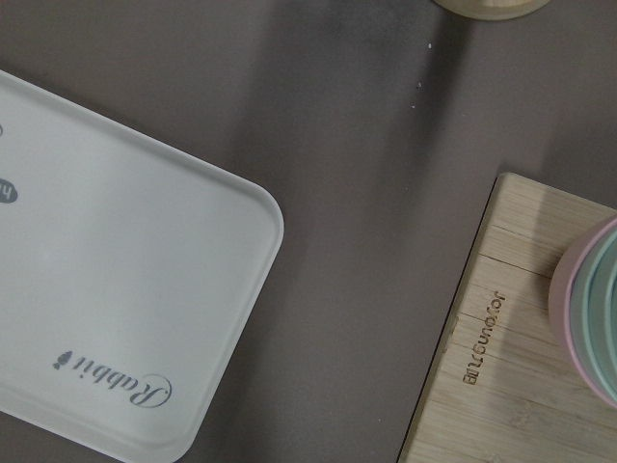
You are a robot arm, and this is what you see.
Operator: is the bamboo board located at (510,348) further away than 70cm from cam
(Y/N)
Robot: N
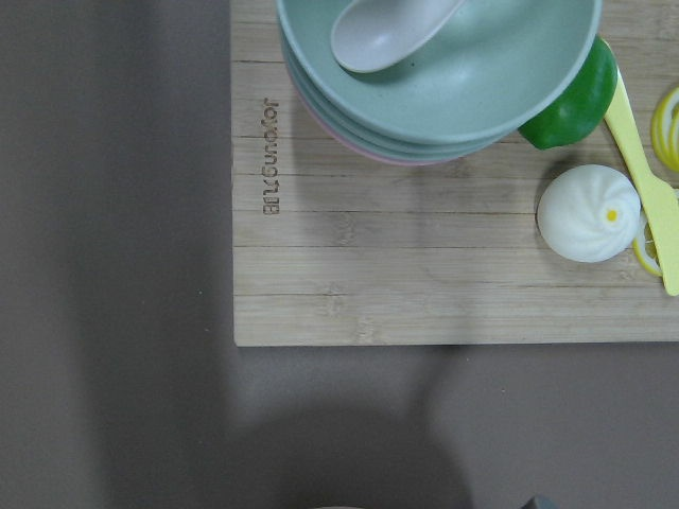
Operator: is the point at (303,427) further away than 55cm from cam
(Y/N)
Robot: N
